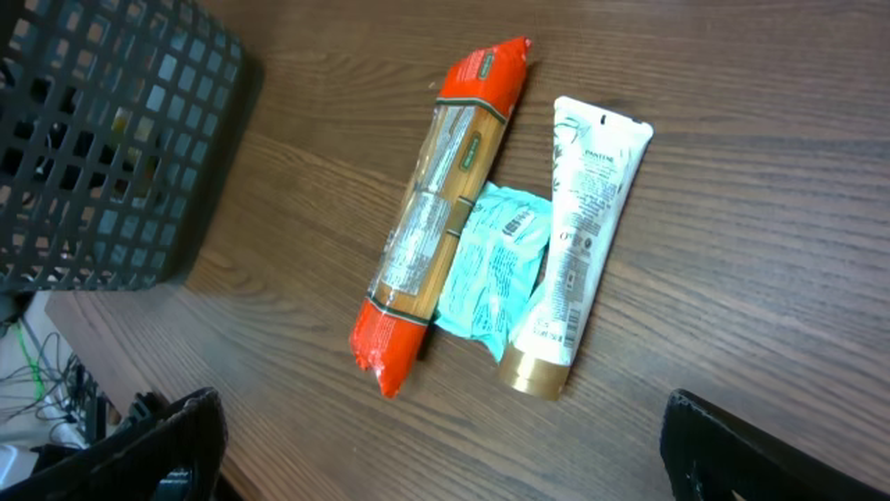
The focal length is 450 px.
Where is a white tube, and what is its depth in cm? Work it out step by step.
Position in the image: (601, 139)
Opposite edges: (514, 386), (606, 110)
Apparent size = sqrt((606 - 514)^2 + (386 - 110)^2) = 291 px
Actual size ≈ 20.5 cm
Depth = focal length * actual size / apparent size = 450 * 20.5 / 291 = 31.7 cm
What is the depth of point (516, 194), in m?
0.369
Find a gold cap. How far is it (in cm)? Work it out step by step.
Position in the image: (536, 376)
Opposite edges: (501, 362), (562, 385)
Apparent size = sqrt((562 - 501)^2 + (385 - 362)^2) = 65 px
Actual size ≈ 4.3 cm
Depth = focal length * actual size / apparent size = 450 * 4.3 / 65 = 29.8 cm
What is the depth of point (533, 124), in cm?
38.8
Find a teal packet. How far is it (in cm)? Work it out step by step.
Position in the image: (490, 283)
Opposite edges: (470, 338), (521, 190)
Apparent size = sqrt((521 - 470)^2 + (338 - 190)^2) = 157 px
Actual size ≈ 12.5 cm
Depth = focal length * actual size / apparent size = 450 * 12.5 / 157 = 35.8 cm
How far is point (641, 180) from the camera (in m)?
0.334
